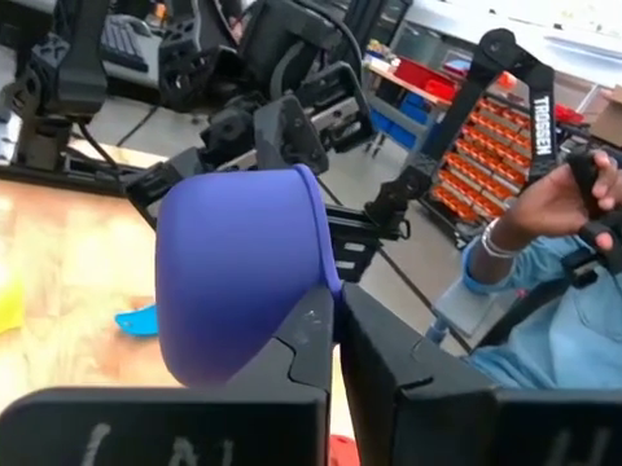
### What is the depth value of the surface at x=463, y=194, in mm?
about 3803 mm

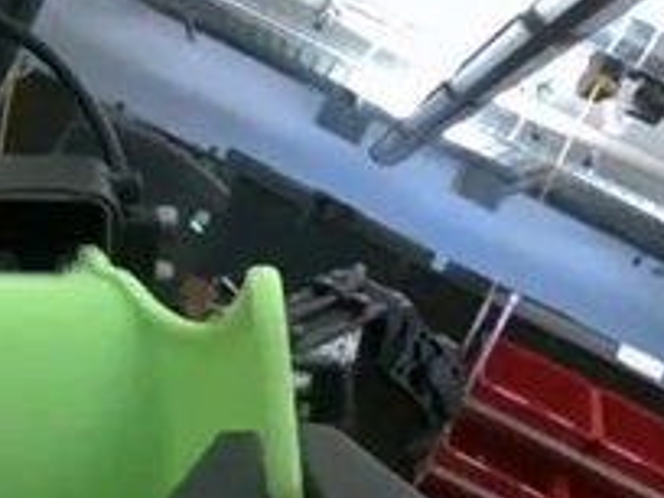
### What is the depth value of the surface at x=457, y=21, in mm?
about 4455 mm

